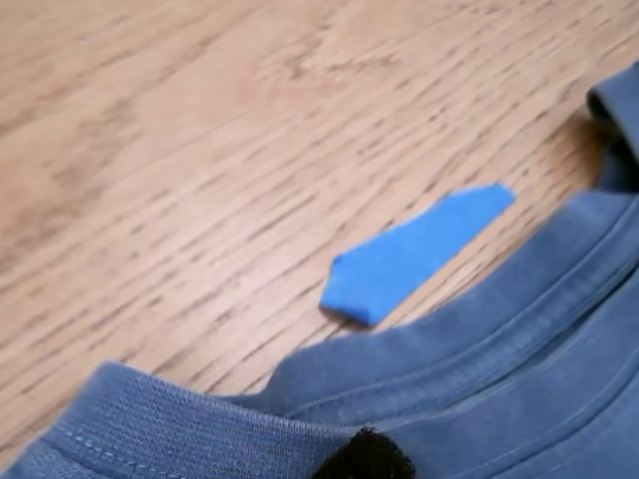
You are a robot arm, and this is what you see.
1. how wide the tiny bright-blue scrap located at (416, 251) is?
Roughly 17 mm
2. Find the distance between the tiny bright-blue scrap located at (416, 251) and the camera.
Roughly 133 mm
